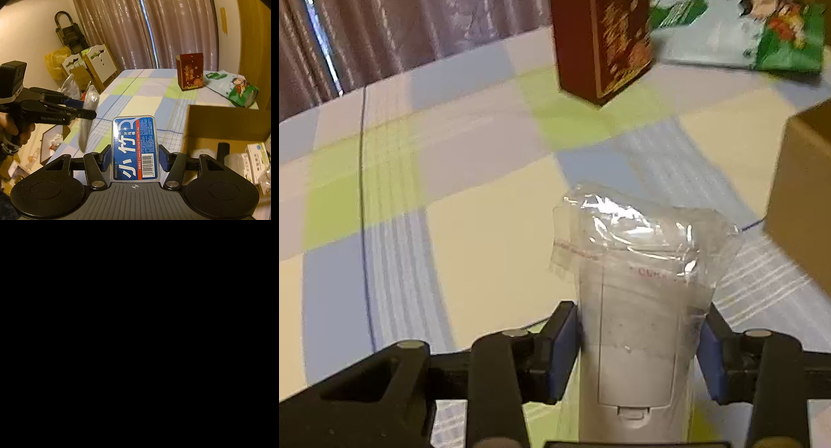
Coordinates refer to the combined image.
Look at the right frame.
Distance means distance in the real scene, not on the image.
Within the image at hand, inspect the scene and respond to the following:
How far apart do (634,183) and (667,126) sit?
0.093m

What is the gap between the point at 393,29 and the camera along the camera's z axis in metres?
1.371

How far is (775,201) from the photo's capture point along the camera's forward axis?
1.160ft

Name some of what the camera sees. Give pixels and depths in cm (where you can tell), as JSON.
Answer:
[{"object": "dark red carton", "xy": [601, 24], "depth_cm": 46.0}, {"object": "clear plastic bag", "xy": [643, 286]}]

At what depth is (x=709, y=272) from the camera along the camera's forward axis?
13.9 cm

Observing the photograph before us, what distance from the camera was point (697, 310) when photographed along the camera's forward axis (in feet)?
0.446

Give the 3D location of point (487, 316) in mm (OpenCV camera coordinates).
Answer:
(-55, 74, 381)

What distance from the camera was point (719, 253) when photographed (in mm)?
140

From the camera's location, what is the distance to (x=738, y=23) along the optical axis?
1.753 ft

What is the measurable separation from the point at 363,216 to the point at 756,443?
0.473 metres

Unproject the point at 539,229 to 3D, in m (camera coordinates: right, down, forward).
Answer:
(-0.014, 0.005, 0.431)

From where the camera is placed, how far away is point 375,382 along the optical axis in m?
0.089

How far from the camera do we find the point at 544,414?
0.320 metres

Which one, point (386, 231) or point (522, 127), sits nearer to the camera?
point (386, 231)

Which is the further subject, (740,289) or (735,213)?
(735,213)

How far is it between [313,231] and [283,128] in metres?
0.239

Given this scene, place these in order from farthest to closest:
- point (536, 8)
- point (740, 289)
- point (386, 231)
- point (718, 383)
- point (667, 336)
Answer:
point (536, 8) → point (386, 231) → point (740, 289) → point (667, 336) → point (718, 383)

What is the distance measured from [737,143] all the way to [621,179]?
0.131 meters
